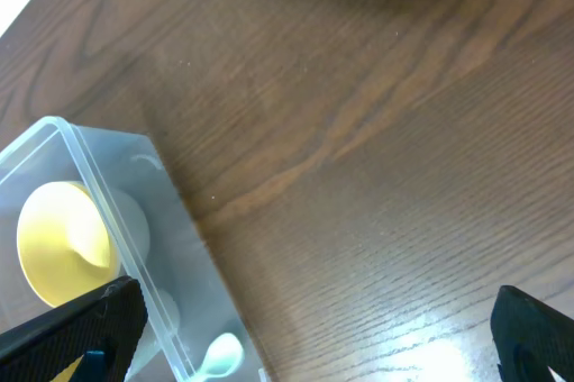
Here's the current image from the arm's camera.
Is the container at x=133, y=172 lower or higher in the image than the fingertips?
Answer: Higher
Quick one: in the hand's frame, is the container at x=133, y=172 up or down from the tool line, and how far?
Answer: 7.3 centimeters down
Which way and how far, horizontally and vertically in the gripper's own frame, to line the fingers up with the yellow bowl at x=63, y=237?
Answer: 23.9 centimeters to the left and 12.3 centimeters down
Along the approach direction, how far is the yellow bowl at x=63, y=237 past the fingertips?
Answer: 21.6 centimeters
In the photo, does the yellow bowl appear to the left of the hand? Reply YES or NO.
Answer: YES
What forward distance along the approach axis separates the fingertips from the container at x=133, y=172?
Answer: 25.6 centimeters
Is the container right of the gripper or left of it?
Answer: Left
